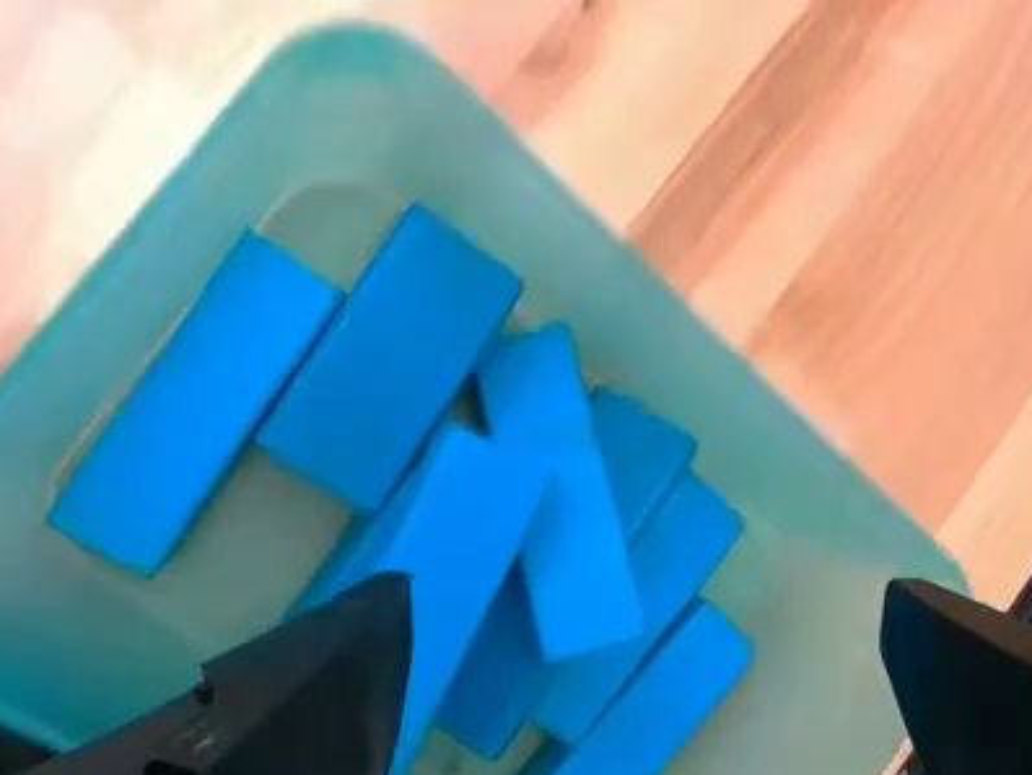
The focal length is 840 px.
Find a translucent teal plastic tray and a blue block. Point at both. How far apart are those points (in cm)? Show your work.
Translucent teal plastic tray: pixel (55, 644), depth ≈ 16.2 cm
Blue block: pixel (159, 457), depth ≈ 17.5 cm
Gap in the image plane ≈ 3.9 cm
Depth gap = 17.5 - 16.2 = 1.3 cm
Straight-line distance = √(gap in the image plane² + depth gap²) = √(3.9² + 1.3²) = 4.1 cm
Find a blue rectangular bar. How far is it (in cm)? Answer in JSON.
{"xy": [447, 530], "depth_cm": 16.7}
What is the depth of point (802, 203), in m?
0.237
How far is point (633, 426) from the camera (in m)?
0.206
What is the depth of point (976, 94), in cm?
25.1
